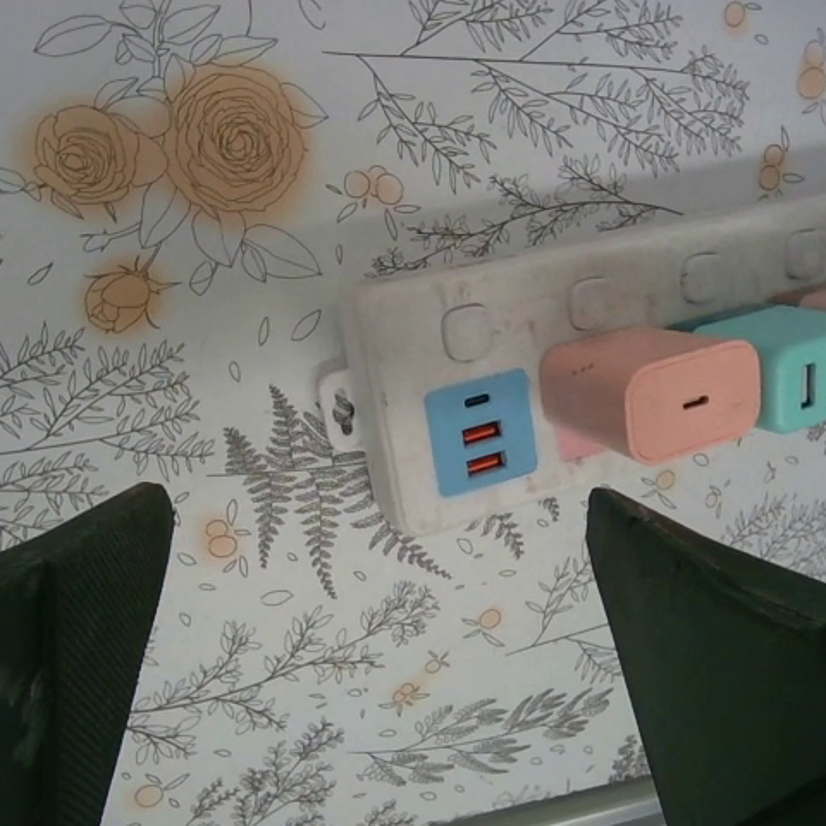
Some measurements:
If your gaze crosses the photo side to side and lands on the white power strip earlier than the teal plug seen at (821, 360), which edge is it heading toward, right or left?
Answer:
Right
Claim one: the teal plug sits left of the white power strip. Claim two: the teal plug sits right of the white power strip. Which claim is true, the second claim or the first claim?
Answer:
The second claim
